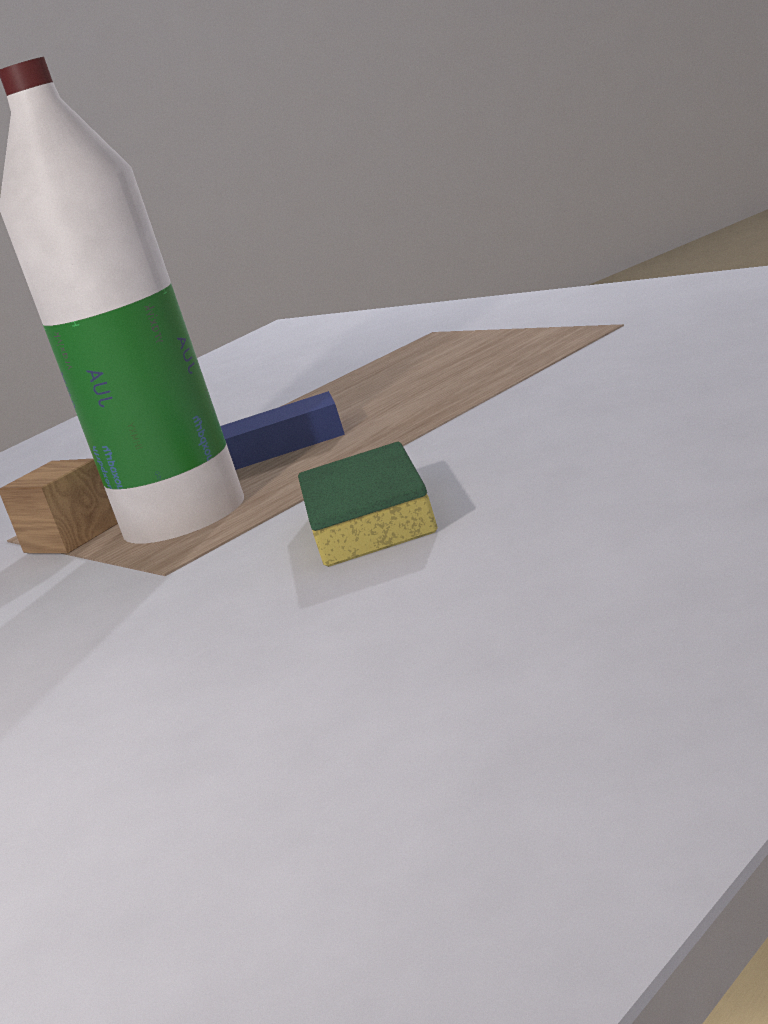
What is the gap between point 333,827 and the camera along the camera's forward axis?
0.517 metres

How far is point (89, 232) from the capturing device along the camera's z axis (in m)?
0.846

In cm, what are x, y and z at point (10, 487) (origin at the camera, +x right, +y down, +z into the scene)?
(-26.0, -1.7, 95.5)

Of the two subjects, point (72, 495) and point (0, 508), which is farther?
point (0, 508)

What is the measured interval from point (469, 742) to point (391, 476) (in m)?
0.282

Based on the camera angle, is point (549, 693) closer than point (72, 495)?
Yes

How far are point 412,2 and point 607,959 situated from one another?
12.664ft

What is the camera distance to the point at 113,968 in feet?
1.552

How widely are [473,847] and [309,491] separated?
37.6 cm

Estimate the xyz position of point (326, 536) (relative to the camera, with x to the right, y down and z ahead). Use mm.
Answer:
(-32, 14, 772)

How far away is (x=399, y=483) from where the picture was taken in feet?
2.585

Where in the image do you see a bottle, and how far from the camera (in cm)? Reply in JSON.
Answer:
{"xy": [111, 317], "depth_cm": 86.2}

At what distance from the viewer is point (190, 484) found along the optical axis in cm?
90.3

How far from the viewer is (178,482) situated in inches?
35.43

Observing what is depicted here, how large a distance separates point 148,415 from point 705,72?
13.131ft

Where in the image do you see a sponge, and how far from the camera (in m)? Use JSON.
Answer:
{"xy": [366, 503], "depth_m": 0.771}

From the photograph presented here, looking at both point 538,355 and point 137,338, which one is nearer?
point 137,338

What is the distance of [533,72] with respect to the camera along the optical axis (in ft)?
13.604

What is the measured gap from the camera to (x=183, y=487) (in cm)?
90.2
